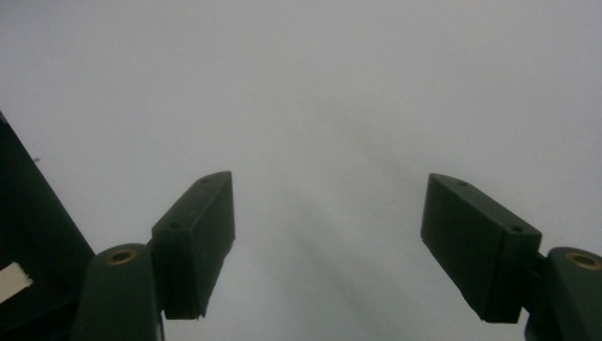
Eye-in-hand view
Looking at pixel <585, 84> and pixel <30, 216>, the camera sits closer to pixel <30, 216>.
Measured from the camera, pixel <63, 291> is 14.8 centimetres away.
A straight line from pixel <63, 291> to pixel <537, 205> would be 25.4 centimetres long.
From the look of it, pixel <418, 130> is 19.9 centimetres from the camera.
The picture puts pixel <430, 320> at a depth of 14.7 centimetres.
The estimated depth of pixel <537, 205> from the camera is 17.5 centimetres.
